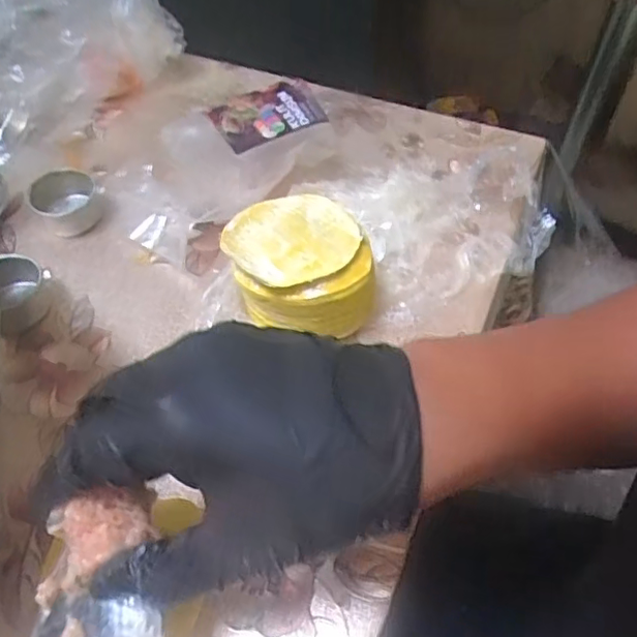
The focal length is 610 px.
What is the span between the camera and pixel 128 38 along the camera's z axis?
1.562 feet

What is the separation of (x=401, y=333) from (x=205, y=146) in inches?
7.13

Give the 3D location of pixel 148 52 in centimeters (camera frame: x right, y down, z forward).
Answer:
(-13.7, -21.4, 49.2)

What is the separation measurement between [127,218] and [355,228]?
0.17m

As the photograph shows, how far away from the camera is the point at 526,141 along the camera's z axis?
47.8cm

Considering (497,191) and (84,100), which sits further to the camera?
(84,100)

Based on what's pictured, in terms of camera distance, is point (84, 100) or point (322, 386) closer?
point (322, 386)

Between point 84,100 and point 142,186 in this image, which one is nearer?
point 142,186

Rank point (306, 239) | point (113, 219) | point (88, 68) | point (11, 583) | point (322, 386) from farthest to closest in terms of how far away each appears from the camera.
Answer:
point (88, 68) > point (113, 219) > point (306, 239) > point (11, 583) > point (322, 386)

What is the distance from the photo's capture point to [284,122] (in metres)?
0.40

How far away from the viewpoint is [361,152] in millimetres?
450

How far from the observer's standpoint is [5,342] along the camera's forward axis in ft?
1.15

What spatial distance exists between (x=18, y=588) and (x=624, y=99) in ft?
6.30

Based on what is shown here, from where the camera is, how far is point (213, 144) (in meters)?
0.40

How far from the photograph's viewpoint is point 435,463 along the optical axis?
190 millimetres

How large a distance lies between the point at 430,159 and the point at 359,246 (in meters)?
0.17

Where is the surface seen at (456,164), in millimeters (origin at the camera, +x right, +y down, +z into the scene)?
(102, -113, 451)

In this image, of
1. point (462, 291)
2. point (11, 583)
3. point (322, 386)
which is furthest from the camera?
point (462, 291)

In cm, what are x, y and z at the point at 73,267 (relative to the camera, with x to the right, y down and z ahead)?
(-15.4, -3.2, 38.6)

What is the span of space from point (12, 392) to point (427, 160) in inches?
12.58

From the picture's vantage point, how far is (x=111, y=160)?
45.5 centimetres

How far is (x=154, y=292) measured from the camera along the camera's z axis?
37.3 centimetres

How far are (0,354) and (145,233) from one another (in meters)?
0.11
